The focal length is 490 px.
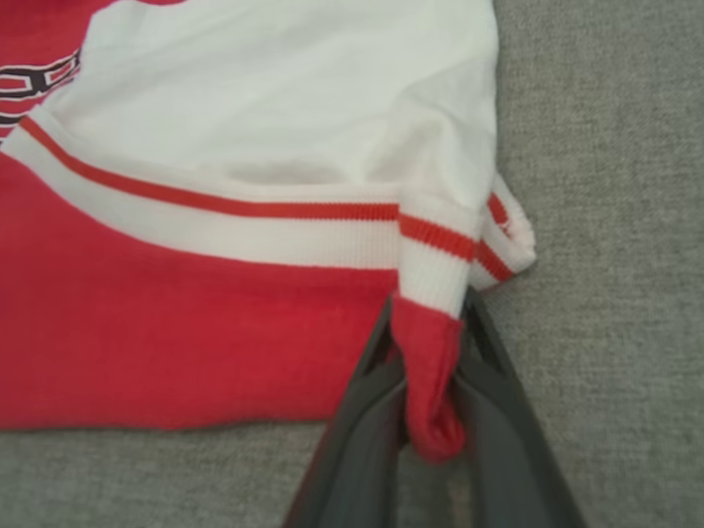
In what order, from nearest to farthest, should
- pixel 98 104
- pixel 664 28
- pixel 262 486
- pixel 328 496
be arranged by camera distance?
pixel 328 496 < pixel 262 486 < pixel 664 28 < pixel 98 104

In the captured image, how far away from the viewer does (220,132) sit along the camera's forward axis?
0.129 metres

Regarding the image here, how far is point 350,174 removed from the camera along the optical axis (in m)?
0.107

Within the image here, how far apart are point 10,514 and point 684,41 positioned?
19.3 centimetres

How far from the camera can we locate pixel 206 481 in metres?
0.101

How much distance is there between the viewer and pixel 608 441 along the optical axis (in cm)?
7.8

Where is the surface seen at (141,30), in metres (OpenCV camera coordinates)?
(-0.065, -0.073, 0.160)

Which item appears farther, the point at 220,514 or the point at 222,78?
the point at 222,78

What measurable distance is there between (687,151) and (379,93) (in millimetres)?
73

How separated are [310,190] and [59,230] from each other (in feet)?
0.217

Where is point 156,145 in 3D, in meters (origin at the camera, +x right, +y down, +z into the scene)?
(-0.050, -0.030, 0.132)

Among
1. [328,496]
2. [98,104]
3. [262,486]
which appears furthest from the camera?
[98,104]

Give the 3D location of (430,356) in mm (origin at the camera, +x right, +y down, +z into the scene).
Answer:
(12, 14, 75)

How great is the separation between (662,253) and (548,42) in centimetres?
7.1

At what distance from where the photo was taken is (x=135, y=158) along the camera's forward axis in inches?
5.07

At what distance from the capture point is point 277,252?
10.6 cm

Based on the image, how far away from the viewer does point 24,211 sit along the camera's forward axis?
13.6 centimetres

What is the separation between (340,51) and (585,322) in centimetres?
9.6

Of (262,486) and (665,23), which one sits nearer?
(262,486)

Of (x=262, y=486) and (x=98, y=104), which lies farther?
(x=98, y=104)

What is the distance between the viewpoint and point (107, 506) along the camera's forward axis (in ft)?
0.349

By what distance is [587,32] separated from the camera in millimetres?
125

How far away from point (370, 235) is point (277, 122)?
0.150 ft
